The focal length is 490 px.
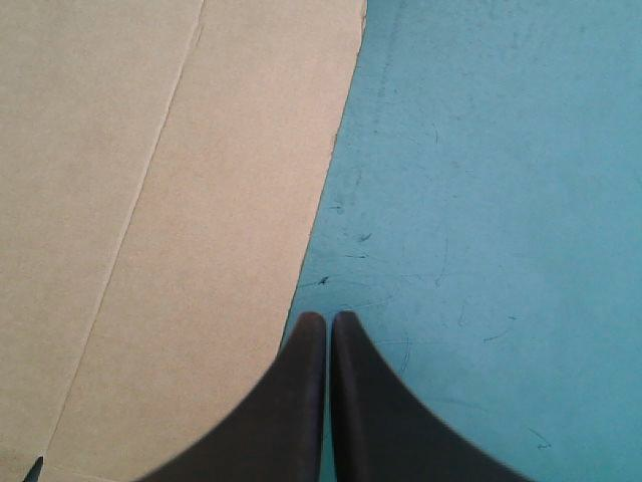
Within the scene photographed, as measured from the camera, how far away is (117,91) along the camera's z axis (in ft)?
0.949

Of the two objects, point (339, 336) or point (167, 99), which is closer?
point (339, 336)

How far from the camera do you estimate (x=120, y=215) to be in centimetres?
27.6

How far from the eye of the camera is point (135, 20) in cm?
29.9

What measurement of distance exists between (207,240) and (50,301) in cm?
8.7

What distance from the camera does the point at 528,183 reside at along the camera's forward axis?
0.284 meters

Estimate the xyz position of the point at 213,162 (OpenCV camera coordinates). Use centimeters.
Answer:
(-6.1, -3.2, 28.4)

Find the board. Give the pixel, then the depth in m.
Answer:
[171, 201], 0.279 m

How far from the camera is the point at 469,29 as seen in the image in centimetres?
30.2

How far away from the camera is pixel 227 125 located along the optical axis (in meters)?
0.288

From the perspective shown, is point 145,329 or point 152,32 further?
point 152,32

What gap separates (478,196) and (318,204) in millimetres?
91

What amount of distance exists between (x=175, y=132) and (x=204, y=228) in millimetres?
60

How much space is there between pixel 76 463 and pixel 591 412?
0.866ft

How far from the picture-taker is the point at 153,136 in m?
0.286

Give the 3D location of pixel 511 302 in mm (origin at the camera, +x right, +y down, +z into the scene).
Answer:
(103, 46, 270)

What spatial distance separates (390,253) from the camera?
0.902 ft

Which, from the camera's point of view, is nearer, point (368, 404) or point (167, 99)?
point (368, 404)
